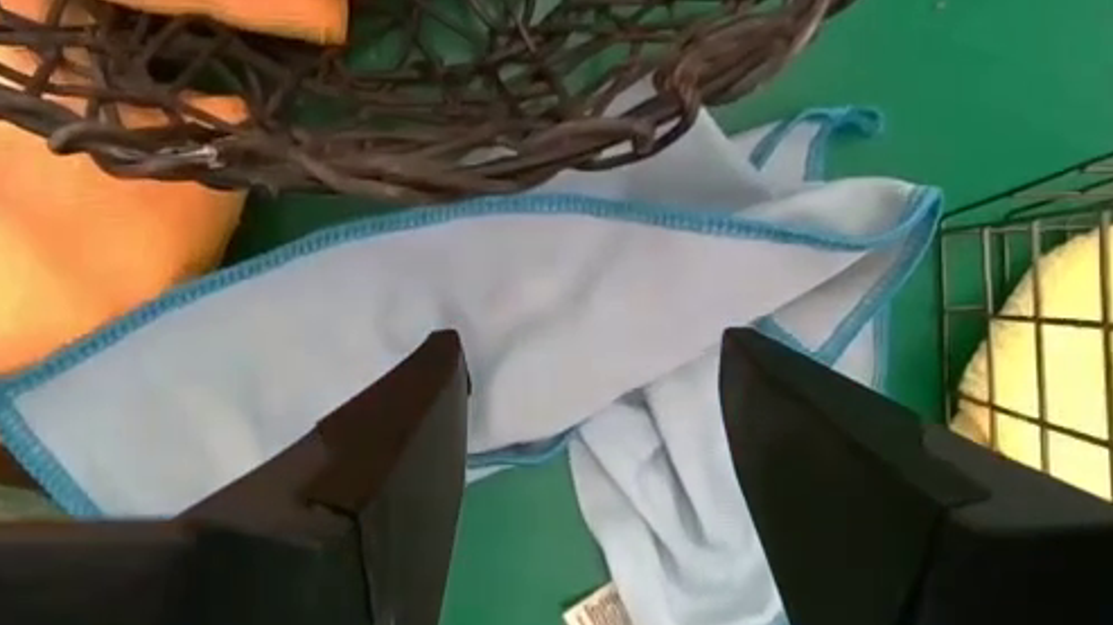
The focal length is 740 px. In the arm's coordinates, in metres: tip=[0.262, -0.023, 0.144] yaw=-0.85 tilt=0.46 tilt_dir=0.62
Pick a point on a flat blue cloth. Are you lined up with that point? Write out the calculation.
Flat blue cloth: pixel (545, 307)
Going straight down, the gripper lands at: (535, 347)
Error right in the picture ~ 0.003 m
Error up in the picture ~ 0.012 m
Picture right, in the arm's axes = (cos(yaw), sin(yaw)) = (cos(-0.85), sin(-0.85)) = (0.660, -0.751)
Picture up, in the arm's axes = (-sin(yaw), cos(yaw)) = (0.751, 0.660)
Move = error right * picture right + error up * picture up = 0.003 * (0.660, -0.751) + 0.012 * (0.751, 0.660) = (0.011, 0.006) m
New position = tip + move = (0.262, -0.023) + (0.011, 0.006) = (0.273, -0.017) m
Length of the move = sqrt(0.011**2 + 0.006**2) = 0.013 m
Lined up (within 0.02 m)? 0.013 < 0.02, so yes
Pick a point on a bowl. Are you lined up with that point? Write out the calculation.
Bowl: pixel (389, 62)
Going straight down, the gripper lands at: (535, 347)
Error right in the picture ~ -0.049 m
Error up in the picture ~ 0.097 m
Picture right, in the arm's axes = (cos(yaw), sin(yaw)) = (cos(-0.85), sin(-0.85)) = (0.660, -0.751)
Picture up, in the arm's axes = (-sin(yaw), cos(yaw)) = (0.751, 0.660)
Move = error right * picture right + error up * picture up = -0.049 * (0.660, -0.751) + 0.097 * (0.751, 0.660) = (0.041, 0.101) m
New position = tip + move = (0.262, -0.023) + (0.041, 0.101) = (0.303, 0.078) m
Length of the move = sqrt(0.041**2 + 0.101**2) = 0.109 m
Lined up (within 0.02 m)? 0.109 >= 0.02, so no
